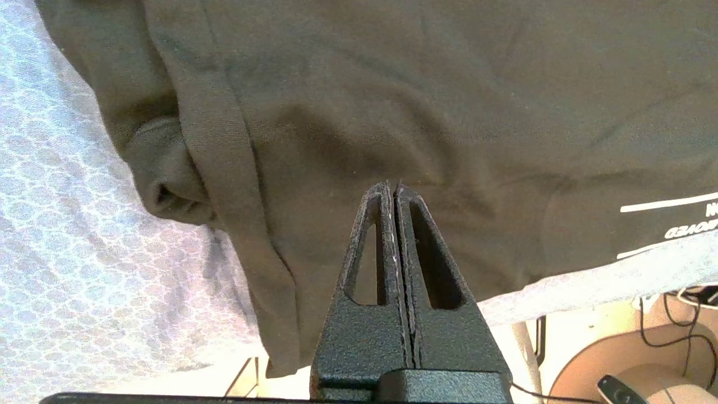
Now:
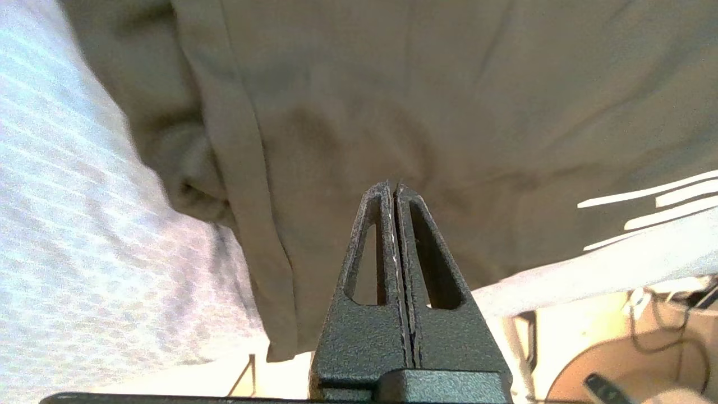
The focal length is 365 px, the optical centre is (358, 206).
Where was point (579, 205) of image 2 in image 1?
[616, 210]
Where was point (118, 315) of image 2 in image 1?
[104, 322]
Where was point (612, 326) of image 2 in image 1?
[621, 320]
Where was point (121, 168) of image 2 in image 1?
[99, 159]
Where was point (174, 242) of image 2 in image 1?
[162, 244]
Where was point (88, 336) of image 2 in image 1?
[71, 344]
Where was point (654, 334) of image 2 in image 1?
[663, 328]
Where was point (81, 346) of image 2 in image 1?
[64, 355]
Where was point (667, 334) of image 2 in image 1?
[676, 329]
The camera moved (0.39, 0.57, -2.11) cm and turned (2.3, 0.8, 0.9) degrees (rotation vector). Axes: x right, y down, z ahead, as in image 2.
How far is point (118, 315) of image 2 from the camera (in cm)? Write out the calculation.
Match in image 1: (104, 322)
Lens distortion: small
Without the rotation = (104, 322) rotated by (-2.3, -0.8, -0.9) degrees = (95, 344)
Shift in y = 344 - 315 = 29 px
Pixels from centre = 344 - 206 = 138 px
Depth = (focal length * move down - pixels from centre * move ahead) / shift = (365 * 0.57 - 138 * (-2.11)) / 29 = (208.05 - (-291.18)) / 29 = 499.23 / 29 = 17.2 cm
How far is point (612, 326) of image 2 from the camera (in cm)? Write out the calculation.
Match in image 1: (621, 320)
Lens distortion: small
Without the rotation = (621, 320) rotated by (-2.3, -0.8, -0.9) degrees = (619, 331)
Shift in x = 619 - 612 = 7 px, too small to triangulate
Estimated depth ~ 101.4 cm
